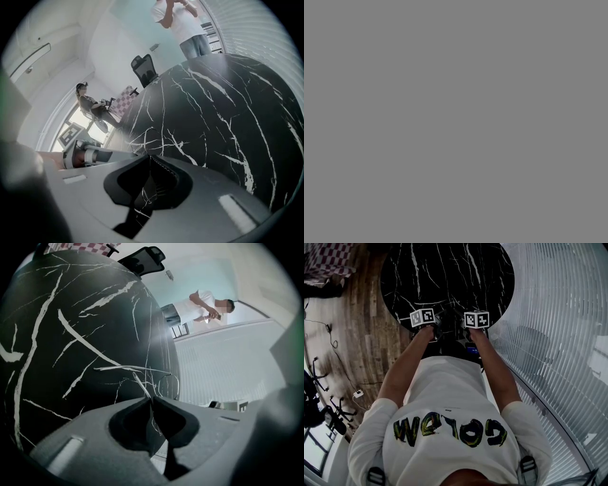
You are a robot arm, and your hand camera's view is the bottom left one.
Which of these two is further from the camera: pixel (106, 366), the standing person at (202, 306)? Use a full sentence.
Checking pixel (106, 366) against the standing person at (202, 306), the farther from the camera turns out to be the standing person at (202, 306).
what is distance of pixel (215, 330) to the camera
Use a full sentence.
The range from the camera to pixel (215, 330) is 64 cm.
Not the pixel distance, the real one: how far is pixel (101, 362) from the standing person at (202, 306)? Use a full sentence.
The standing person at (202, 306) lies at a distance from pixel (101, 362) of about 123 cm.
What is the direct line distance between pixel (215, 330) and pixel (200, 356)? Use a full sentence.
As the crow flies, pixel (215, 330) to pixel (200, 356) is 44 cm.
